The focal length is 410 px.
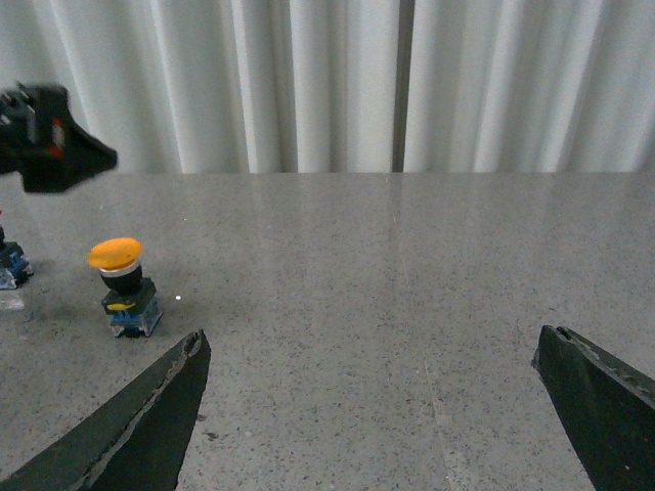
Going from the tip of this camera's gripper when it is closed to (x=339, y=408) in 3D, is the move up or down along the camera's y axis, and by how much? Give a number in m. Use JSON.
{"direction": "down", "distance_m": 0.081}

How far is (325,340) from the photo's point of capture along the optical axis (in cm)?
32.3

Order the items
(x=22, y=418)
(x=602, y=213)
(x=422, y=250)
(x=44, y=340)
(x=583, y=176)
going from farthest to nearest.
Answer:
(x=583, y=176), (x=602, y=213), (x=422, y=250), (x=44, y=340), (x=22, y=418)

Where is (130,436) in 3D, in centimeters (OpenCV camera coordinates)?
(-3.3, 3.1, 6.7)

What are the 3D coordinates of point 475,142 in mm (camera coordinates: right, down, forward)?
(238, -174, 656)

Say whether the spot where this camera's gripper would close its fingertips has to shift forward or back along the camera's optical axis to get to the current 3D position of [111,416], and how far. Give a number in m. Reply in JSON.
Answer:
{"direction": "back", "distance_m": 0.031}

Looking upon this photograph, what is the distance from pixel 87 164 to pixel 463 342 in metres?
0.310

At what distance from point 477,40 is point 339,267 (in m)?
0.420

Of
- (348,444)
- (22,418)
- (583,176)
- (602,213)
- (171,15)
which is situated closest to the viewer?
(348,444)

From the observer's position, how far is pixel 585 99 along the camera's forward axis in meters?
0.624

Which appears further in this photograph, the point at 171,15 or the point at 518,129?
the point at 518,129

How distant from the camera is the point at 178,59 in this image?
59.0 cm

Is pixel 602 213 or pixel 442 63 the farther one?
pixel 442 63

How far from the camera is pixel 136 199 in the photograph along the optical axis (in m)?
0.588

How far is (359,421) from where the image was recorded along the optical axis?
25.7 cm

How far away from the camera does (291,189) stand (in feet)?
2.009

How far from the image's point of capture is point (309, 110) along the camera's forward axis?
627 mm

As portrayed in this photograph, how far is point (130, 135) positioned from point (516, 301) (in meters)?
0.617

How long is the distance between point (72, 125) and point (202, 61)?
15.43 inches

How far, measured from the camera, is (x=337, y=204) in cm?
56.1

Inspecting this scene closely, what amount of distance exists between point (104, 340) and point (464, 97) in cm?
58.4

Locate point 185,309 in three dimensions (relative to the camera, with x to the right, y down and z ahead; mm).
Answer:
(-126, 52, 360)

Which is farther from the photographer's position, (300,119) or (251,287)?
(300,119)

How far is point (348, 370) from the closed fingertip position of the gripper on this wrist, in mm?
203

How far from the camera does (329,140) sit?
2.160ft

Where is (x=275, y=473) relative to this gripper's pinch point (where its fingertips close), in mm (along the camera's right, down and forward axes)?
(-37, 103, 128)

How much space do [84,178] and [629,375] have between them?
0.325m
